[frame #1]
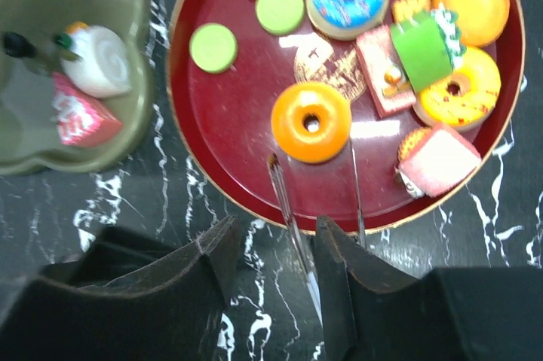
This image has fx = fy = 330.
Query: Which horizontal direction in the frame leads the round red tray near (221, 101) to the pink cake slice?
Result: Right
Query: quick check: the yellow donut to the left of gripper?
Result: No
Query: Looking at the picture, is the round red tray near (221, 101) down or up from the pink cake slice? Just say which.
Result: Up
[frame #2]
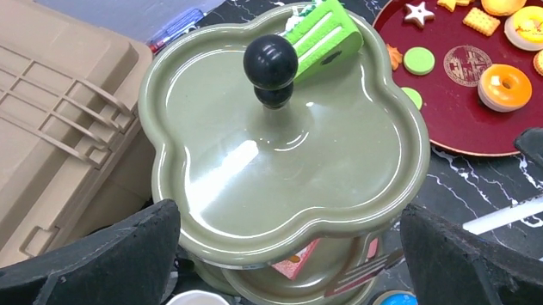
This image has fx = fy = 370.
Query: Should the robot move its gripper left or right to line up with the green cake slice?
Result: Right
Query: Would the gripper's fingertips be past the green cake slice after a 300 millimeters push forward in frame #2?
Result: Yes
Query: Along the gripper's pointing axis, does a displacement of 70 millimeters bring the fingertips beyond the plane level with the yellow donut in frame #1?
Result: No
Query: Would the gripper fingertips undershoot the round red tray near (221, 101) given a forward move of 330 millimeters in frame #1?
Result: No
